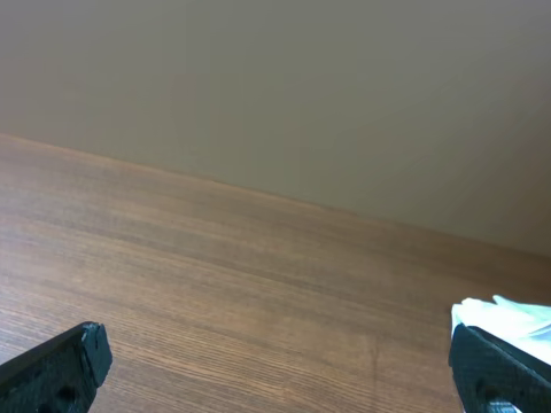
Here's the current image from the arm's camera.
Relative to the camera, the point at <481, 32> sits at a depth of 48.3 cm.
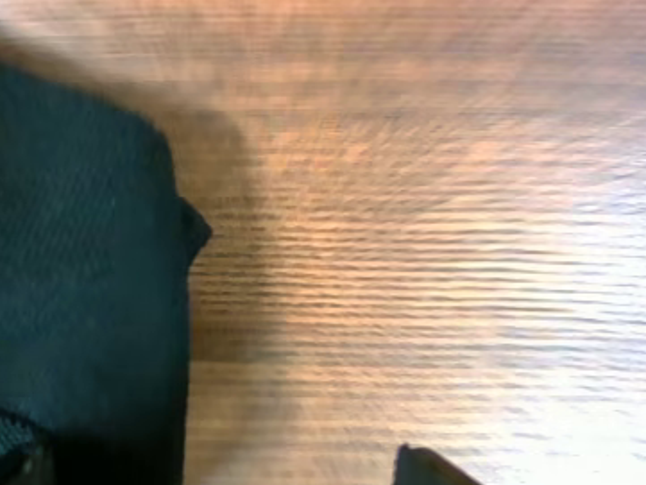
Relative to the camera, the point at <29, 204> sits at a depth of 10.6 cm.
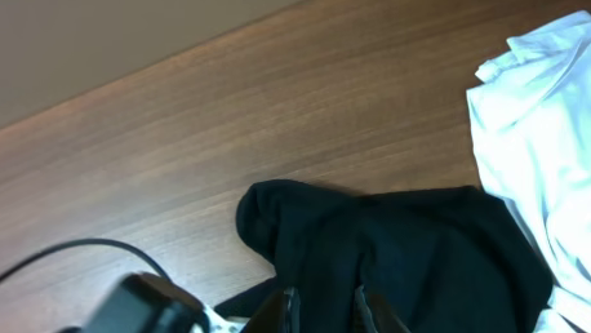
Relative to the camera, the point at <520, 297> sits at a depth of 37.6 cm.
